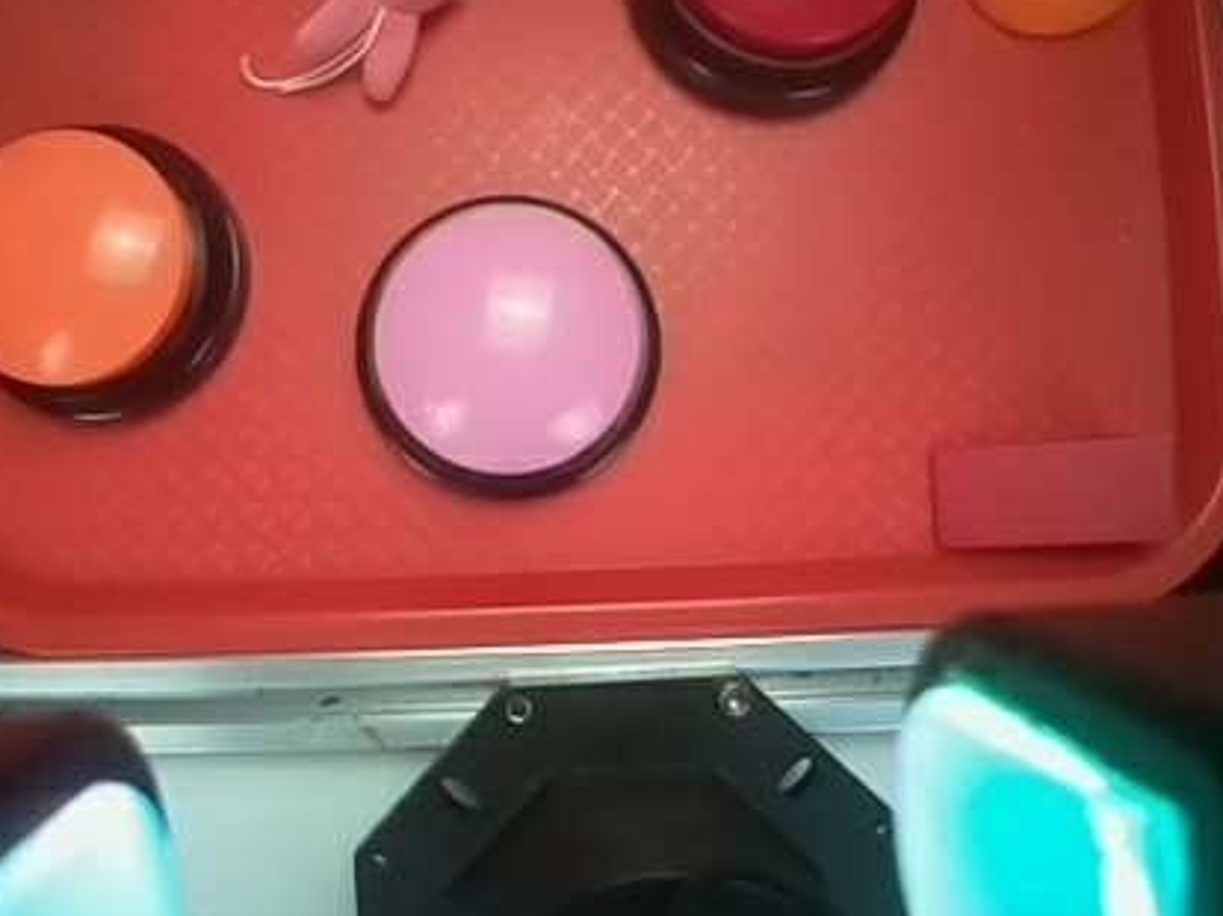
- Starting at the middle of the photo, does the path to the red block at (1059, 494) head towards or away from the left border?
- away from
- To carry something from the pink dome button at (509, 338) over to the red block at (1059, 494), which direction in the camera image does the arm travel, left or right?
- right
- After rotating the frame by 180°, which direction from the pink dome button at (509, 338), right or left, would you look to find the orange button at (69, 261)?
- right
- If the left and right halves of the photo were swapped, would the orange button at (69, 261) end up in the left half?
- no
